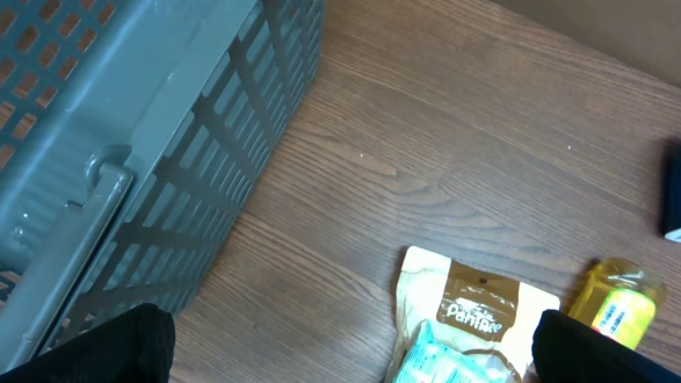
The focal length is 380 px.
the spot at (x=111, y=218) camera depth ... 163 mm
depth margin the spot at (x=613, y=87) over the spot at (x=618, y=381) ... 375 mm
the spot at (x=646, y=26) camera range ... 400 mm
the spot at (x=598, y=288) z-depth ... 372 mm
